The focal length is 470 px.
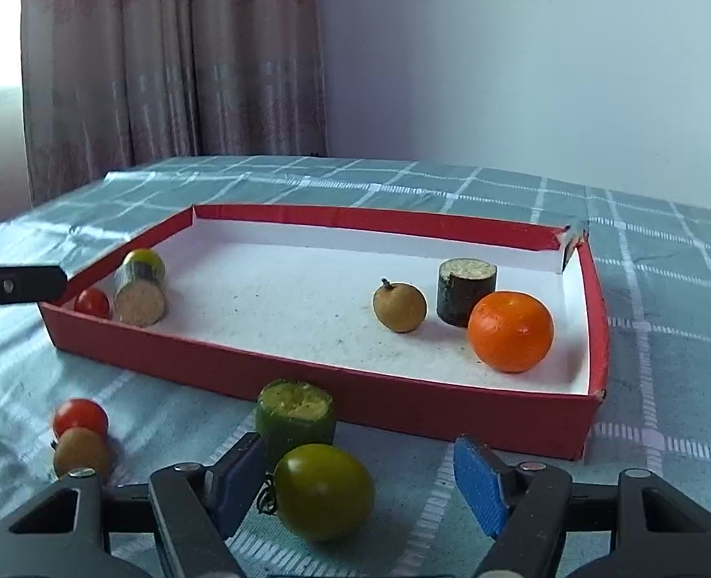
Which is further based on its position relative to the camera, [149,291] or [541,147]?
[541,147]

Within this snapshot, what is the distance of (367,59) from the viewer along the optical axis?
1.245 meters

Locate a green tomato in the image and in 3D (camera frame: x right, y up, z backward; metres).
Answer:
(325,491), at (-0.009, -0.056, -0.126)

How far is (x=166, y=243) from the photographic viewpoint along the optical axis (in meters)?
0.372

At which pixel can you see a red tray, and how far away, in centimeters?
[315,377], 19.3 centimeters

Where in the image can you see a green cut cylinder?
[296,420]

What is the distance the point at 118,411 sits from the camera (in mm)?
216

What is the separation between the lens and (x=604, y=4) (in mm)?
808

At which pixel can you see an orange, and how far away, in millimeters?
[511, 331], 221 millimeters

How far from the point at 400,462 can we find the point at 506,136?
3.508 feet

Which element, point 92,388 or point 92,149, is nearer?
point 92,388

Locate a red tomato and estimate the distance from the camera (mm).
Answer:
(81,417), 184 mm

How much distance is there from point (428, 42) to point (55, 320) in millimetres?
1144

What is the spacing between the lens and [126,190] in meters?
0.616

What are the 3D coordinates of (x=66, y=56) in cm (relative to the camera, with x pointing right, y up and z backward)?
(-62.8, 52.2, -82.3)

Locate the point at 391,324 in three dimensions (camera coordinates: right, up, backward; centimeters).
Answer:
(2.0, -2.0, -26.5)

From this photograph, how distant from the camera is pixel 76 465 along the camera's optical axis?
0.528ft

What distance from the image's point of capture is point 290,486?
127 millimetres

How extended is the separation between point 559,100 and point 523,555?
112.0 centimetres

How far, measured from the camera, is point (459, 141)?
3.870 feet

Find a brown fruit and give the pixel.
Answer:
[82,453]

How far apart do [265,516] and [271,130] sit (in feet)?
4.221

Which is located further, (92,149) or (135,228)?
(92,149)
